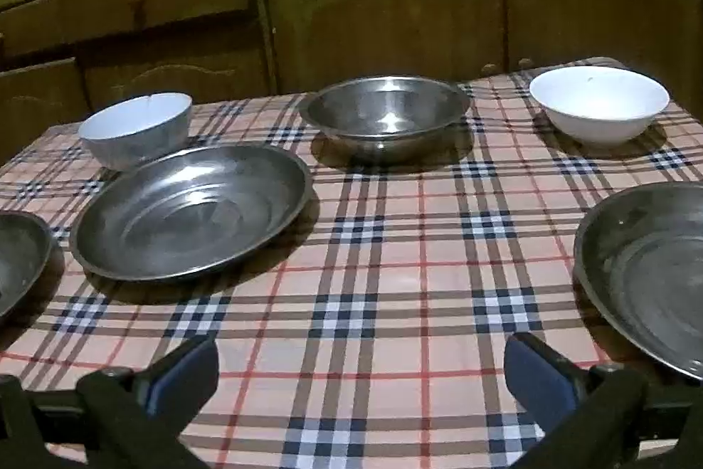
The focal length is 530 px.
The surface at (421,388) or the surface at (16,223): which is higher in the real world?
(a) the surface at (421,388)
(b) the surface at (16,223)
b

